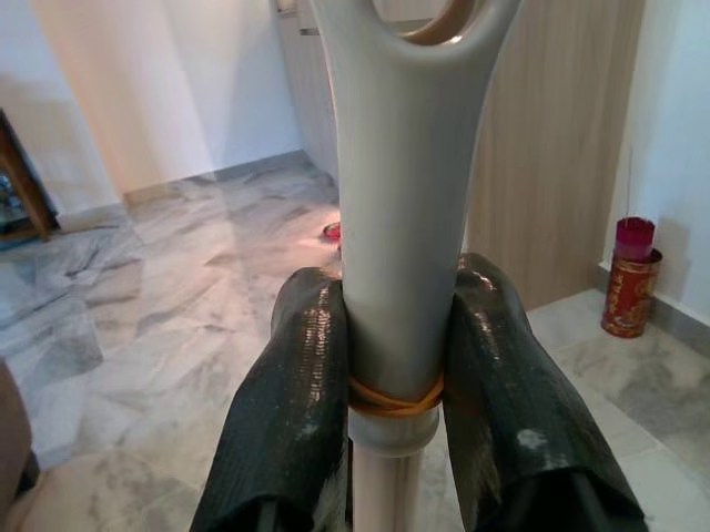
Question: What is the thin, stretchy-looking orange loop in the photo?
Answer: It looks like a rubber band.

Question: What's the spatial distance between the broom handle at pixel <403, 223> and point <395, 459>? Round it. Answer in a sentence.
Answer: The estimated distance from point <395, 459> to the broom handle at pixel <403, 223> is 0.06 m.

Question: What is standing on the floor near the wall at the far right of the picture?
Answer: It is a red and gold cylindrical tin with a pinkish-red piece on top.

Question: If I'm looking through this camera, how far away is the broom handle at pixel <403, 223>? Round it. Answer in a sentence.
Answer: The distance from the camera to the broom handle at pixel <403, 223> is 0.07 m.

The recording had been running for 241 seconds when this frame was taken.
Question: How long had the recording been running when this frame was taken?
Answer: The recording had been running for 241 seconds.

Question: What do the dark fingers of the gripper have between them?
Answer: A pale grey handle

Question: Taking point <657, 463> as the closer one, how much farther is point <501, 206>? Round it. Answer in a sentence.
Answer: The depth offset of point <501, 206> relative to point <657, 463> is 0.21 m.

